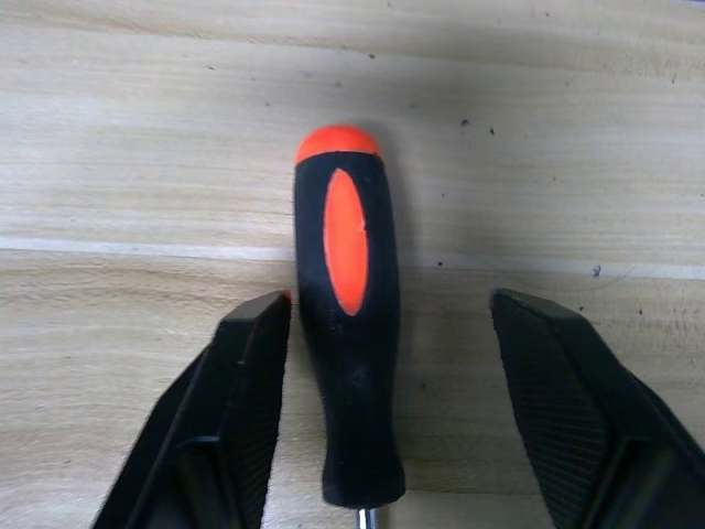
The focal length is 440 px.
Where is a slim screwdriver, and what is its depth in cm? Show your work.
Position in the image: (347, 319)
Edges: (301, 320), (399, 315)
Span in the image = √((399 − 301)² + (320 − 315)²) = 98 px
Real span ≈ 2.3 cm
Depth = focal length × real span ÷ span in the image = 440 × 2.3 ÷ 98 = 10.3 cm
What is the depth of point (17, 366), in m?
0.107
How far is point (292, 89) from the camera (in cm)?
13.6
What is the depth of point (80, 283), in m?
0.114
